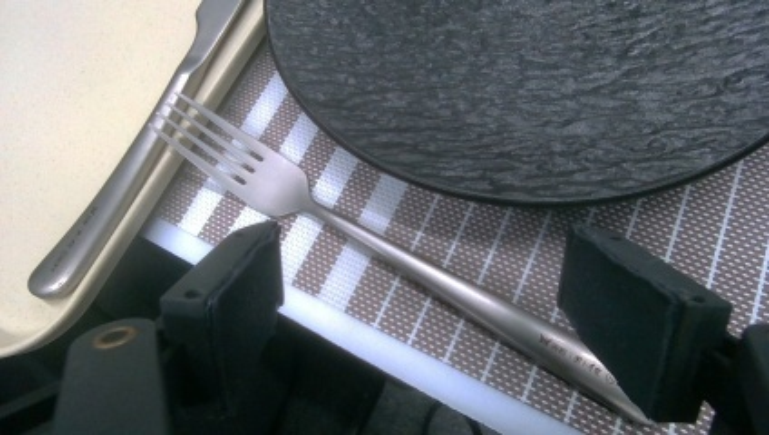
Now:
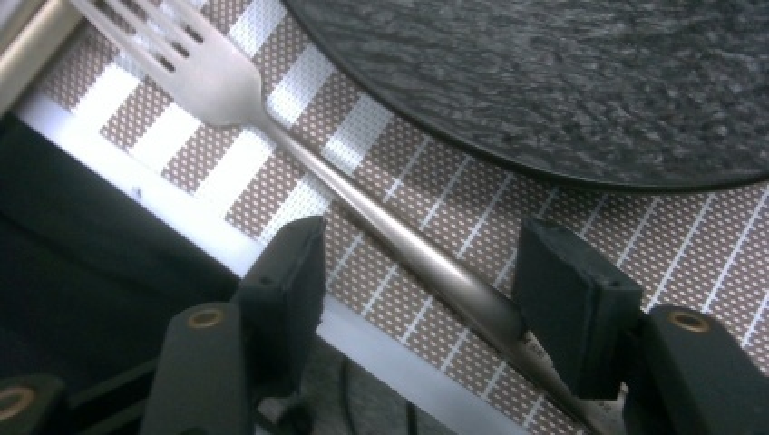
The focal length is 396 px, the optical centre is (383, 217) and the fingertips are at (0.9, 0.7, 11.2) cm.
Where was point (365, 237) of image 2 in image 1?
[401, 281]
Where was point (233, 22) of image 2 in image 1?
[282, 143]
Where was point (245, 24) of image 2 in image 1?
[291, 142]
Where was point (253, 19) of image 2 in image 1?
[295, 137]
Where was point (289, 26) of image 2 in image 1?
[321, 137]
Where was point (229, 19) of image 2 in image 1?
[279, 141]
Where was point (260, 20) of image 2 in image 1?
[300, 137]
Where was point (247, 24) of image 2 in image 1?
[292, 142]
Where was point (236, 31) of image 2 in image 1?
[285, 148]
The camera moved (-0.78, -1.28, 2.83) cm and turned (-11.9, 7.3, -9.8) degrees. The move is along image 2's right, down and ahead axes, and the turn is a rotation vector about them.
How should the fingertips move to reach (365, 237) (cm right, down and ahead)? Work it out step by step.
In image 1: (401, 281)
Lens distortion: small
Without the rotation = (401, 281) rotated by (11.9, -7.3, 9.8) degrees = (347, 196)
Shift in y = 196 - 237 = -41 px
Pixels from centre = 196 - 217 = -21 px
Depth = (focal length · move down - pixels from centre · move ahead) / shift = (396 · (-1.28) - (-21) · 2.83) / (-41) = (-506.88 - (-59.43)) / (-41) = -447.45 / (-41) = 10.9 cm
Right of the camera = (x - centre x) · depth / focal length = (365 - 383) · 10.9 / 396 = -0.5 cm
Down from the camera = (y - centre y) · depth / focal length = (237 - 217) · 10.9 / 396 = 0.6 cm
Offset = (right, down, depth) - fingertips = (-0.5, 0.6, 10.9) - (0.9, 0.7, 11.2) = (-1.4, -0.1, -0.3) cm
Would closing now pinch that exact spot? yes
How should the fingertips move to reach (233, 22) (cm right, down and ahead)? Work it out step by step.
In image 1: (282, 143)
Lens distortion: small
Without the rotation = (282, 143) rotated by (11.9, -7.3, 9.8) degrees = (240, 25)
Shift in x = 240 - 233 = 7 px, too small to triangulate
Depth ≈ 11.8 cm
Right of the camera = (x - centre x) · depth / focal length = (233 - 383) · 11.8 / 396 = -4.5 cm
Down from the camera = (y - centre y) · depth / focal length = (22 - 217) · 11.8 / 396 = -5.8 cm
Offset = (right, down, depth) - fingertips = (-4.5, -5.8, 11.8) - (0.9, 0.7, 11.2) = (-5.4, -6.5, 0.6) cm
Would closing now pinch that exact spot? no
